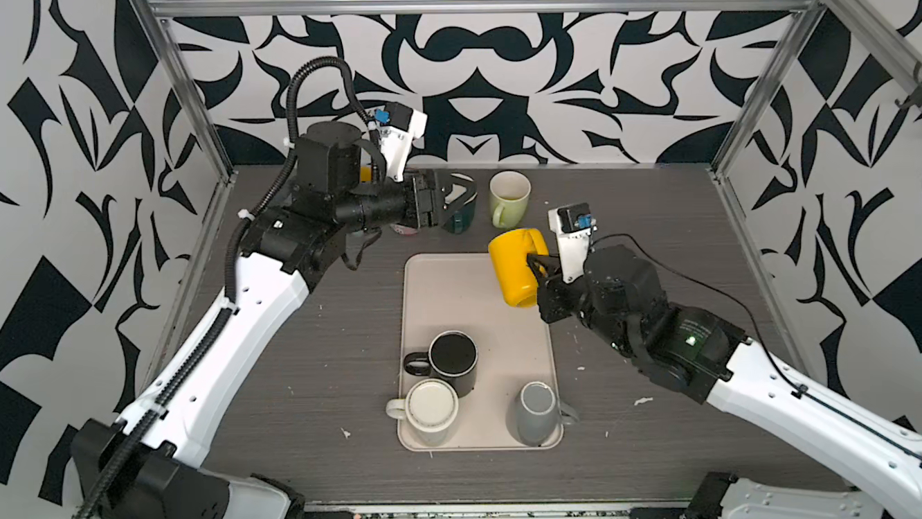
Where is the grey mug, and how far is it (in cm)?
(540, 411), 77.6 cm
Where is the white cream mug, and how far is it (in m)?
(430, 407), 0.803 m
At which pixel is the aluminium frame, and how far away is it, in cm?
(156, 4), 94.9 cm
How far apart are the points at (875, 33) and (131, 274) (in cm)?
127.9
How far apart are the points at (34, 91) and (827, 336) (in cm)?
131.4
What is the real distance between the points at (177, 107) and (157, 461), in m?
0.900
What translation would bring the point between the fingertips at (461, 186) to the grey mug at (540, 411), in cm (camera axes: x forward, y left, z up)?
8.3, -11.9, -32.8
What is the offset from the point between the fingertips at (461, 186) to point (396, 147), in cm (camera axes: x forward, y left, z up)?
-6.3, 7.9, 4.2
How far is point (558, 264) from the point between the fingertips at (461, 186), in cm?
16.3
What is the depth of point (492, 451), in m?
0.837
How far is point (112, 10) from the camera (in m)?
0.895
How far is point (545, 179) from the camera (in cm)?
127.6
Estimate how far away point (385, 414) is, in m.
0.835
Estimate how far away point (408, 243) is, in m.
1.105
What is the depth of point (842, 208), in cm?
89.8
